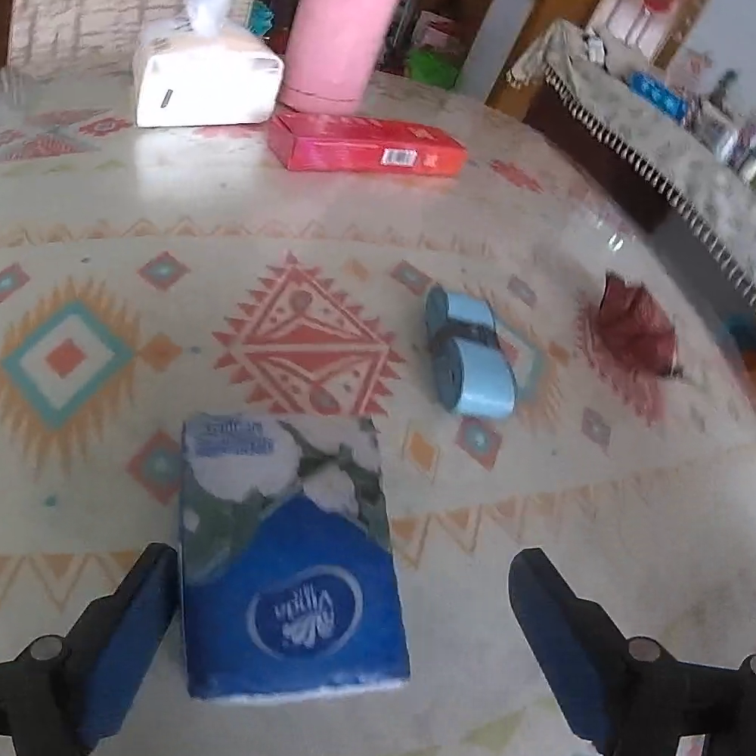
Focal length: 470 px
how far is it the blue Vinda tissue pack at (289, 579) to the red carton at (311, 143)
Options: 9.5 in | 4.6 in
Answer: 9.5 in
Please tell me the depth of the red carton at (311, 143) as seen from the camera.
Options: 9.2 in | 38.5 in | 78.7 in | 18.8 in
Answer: 9.2 in
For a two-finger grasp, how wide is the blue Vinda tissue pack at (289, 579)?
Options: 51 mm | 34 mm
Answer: 51 mm
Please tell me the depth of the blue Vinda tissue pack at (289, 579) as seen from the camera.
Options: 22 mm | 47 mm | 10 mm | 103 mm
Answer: 103 mm
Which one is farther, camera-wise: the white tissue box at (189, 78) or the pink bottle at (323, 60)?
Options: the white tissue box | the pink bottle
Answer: the pink bottle
